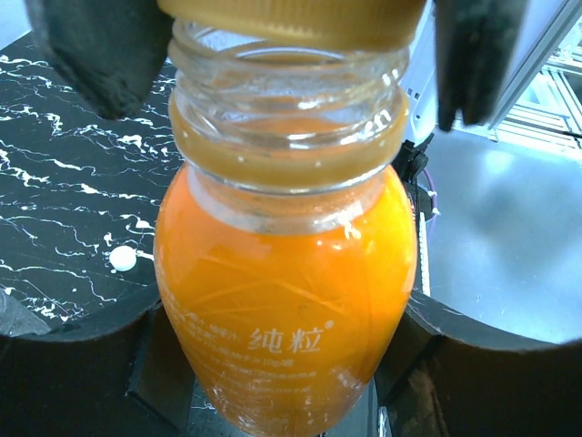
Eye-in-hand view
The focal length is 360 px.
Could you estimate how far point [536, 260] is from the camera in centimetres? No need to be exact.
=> 57
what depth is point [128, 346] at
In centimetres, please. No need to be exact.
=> 8
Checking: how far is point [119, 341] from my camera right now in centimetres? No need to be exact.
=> 7
